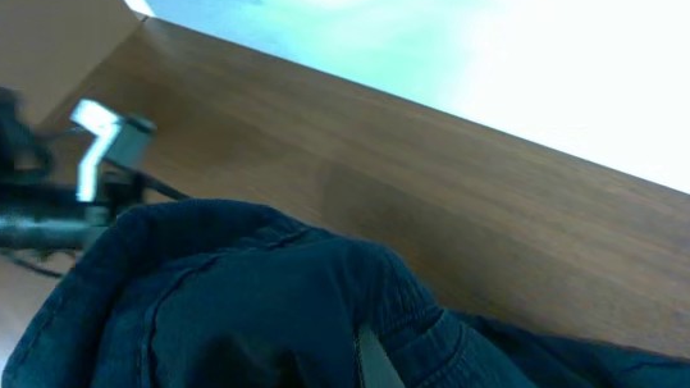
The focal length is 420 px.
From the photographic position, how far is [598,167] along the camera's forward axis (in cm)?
54.3

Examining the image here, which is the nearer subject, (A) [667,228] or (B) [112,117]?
(B) [112,117]

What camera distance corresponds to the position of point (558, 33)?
0.43 meters

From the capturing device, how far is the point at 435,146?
60.9cm

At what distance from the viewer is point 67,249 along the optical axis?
0.34m

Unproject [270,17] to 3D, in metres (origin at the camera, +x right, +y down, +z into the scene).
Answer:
(-0.123, -0.293, 0.680)

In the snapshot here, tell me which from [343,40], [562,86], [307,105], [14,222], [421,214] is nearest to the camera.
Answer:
[14,222]

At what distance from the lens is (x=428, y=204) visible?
56.8 cm

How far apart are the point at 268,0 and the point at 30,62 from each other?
0.51 meters

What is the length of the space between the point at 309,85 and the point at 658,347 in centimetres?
59.7

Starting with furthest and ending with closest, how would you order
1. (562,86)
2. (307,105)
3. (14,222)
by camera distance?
(307,105)
(562,86)
(14,222)

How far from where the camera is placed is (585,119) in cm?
49.8

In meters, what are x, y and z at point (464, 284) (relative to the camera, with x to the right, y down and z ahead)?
(0.145, 0.110, 0.508)

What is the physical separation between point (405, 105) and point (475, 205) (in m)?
0.20

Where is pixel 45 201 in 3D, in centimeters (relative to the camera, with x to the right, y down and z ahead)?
(-23.9, 0.6, 32.5)

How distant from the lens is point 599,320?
1.505 feet

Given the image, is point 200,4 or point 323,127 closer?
point 323,127

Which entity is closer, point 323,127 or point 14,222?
point 14,222

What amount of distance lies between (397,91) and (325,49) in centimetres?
13.6

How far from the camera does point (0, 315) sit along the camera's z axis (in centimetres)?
62.6

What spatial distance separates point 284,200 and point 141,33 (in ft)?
1.95

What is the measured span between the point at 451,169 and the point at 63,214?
45.9 centimetres

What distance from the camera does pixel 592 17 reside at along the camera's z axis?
0.39 meters
